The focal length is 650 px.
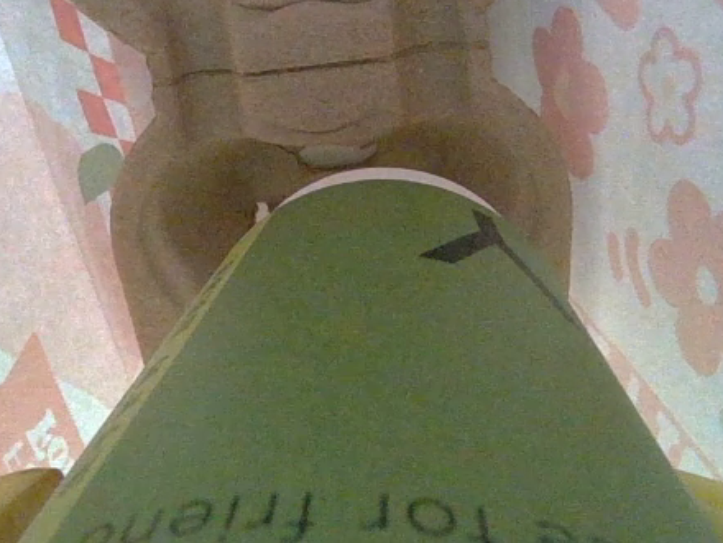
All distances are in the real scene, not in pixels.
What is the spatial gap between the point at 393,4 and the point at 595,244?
102 mm

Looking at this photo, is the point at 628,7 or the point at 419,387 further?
the point at 628,7

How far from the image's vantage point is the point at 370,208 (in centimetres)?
10.0

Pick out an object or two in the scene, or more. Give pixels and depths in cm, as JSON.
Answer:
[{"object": "brown moulded cardboard cup carrier", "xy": [309, 27], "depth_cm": 12.9}]

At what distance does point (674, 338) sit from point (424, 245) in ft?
0.504

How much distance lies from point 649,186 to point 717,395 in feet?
0.260

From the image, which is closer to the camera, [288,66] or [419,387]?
[419,387]

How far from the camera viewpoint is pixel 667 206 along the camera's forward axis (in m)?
0.190

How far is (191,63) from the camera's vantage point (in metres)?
0.132

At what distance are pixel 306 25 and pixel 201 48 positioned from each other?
22 millimetres

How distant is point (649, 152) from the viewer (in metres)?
0.183

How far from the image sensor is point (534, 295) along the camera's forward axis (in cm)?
8.4

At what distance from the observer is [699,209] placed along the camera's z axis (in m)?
0.190

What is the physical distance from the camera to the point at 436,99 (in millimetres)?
138

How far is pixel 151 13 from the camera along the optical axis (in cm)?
12.5

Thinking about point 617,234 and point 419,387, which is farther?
point 617,234

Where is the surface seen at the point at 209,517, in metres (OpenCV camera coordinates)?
(-0.012, 0.019, 0.050)

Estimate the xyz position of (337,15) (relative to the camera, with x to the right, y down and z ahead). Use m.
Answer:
(-0.005, -0.051, 0.128)
